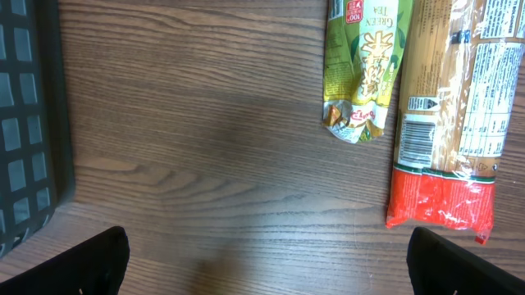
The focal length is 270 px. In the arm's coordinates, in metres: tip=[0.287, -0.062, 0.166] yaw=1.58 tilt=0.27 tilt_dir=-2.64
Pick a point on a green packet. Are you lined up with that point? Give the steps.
Green packet: at (369, 23)
Spot straight below the gripper: (286, 144)
Gap right in the picture ~ 0.059 m
Gap up in the picture ~ 0.099 m
Picture right, in the arm's axes = (cos(yaw), sin(yaw)) = (cos(1.58), sin(1.58)) = (-0.009, 1.000)
Picture up, in the arm's axes = (-sin(yaw), cos(yaw)) = (-1.000, -0.009)
Move = gap right * picture right + gap up * picture up = 0.059 * (-0.009, 1.000) + 0.099 * (-1.000, -0.009) = (-0.100, 0.058) m
New position = tip + move = (0.287, -0.062) + (-0.100, 0.058) = (0.187, -0.004) m
Distance to move = sqrt((-0.100)**2 + 0.058**2) = 0.116 m
Lined up (within 0.02 m)? 0.116 >= 0.02, so no
